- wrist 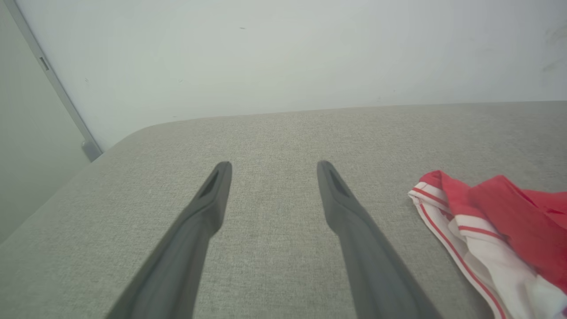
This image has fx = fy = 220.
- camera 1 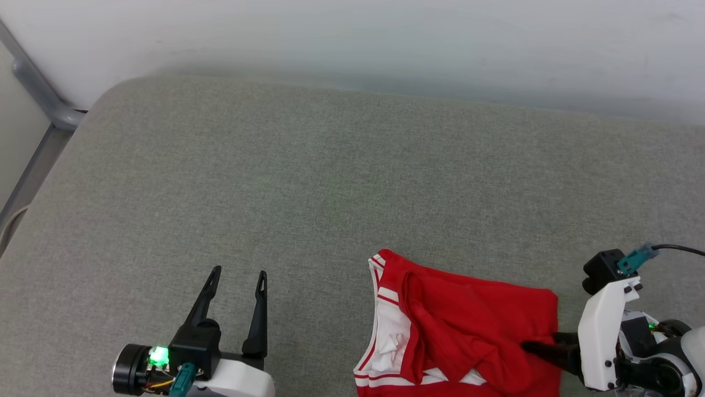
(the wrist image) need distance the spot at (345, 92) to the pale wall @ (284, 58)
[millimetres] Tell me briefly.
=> About 205 mm.
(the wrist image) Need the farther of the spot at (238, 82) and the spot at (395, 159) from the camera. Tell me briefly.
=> Looks like the spot at (238, 82).
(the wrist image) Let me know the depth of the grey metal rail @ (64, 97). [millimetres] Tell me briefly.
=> It's roughly 676 mm from the lens.
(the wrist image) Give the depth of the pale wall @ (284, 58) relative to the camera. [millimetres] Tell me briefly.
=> Looks like 599 mm.
